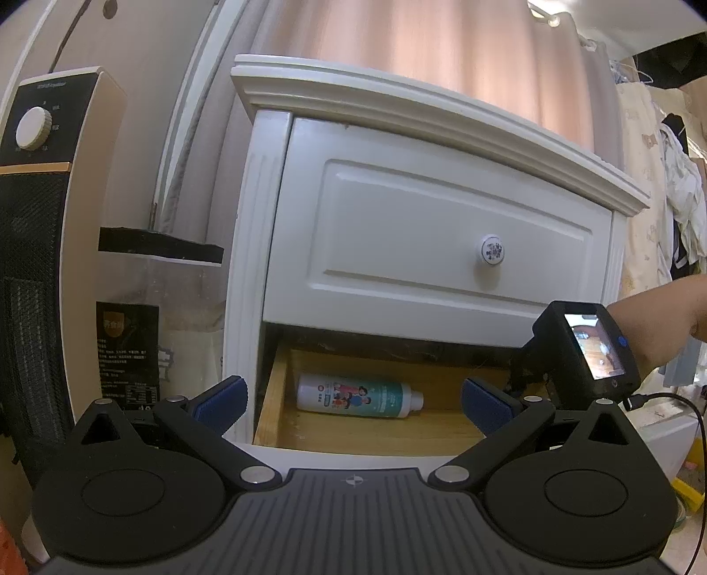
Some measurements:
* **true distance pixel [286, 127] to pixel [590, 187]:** 47 cm.
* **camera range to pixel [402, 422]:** 54 cm.
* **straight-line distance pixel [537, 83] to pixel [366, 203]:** 150 cm.
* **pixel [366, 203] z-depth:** 40 cm.
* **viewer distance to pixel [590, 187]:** 43 cm.
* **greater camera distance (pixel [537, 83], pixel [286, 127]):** Pixel [537, 83].
